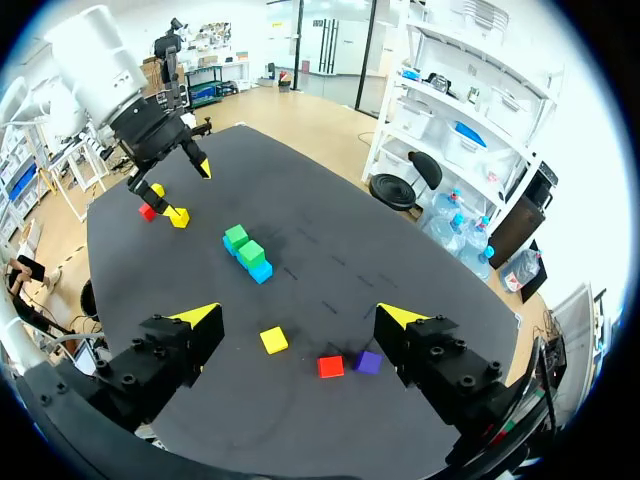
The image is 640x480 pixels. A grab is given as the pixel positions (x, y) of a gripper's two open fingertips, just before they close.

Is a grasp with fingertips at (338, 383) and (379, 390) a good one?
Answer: No

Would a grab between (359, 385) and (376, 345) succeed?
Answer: Yes

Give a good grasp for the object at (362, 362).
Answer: [[349, 358], [380, 368]]

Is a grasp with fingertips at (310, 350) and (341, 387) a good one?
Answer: Yes

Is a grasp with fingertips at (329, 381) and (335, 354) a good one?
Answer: Yes

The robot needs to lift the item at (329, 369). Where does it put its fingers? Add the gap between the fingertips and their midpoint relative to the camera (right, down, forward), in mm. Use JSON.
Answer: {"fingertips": [[310, 369], [346, 365]], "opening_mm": 54, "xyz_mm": [33, 198, 262]}

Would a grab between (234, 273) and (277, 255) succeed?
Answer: Yes

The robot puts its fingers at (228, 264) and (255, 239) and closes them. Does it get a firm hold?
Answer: No

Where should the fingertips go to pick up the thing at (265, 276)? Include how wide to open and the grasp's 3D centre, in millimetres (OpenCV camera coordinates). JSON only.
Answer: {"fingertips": [[243, 273], [268, 254]], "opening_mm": 54, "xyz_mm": [-82, 51, 339]}

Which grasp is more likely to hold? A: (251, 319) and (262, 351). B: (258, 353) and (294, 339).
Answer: B

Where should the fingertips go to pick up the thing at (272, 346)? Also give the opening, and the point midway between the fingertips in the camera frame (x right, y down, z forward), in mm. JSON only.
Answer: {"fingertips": [[259, 348], [290, 336]], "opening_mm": 52, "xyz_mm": [-46, 163, 282]}

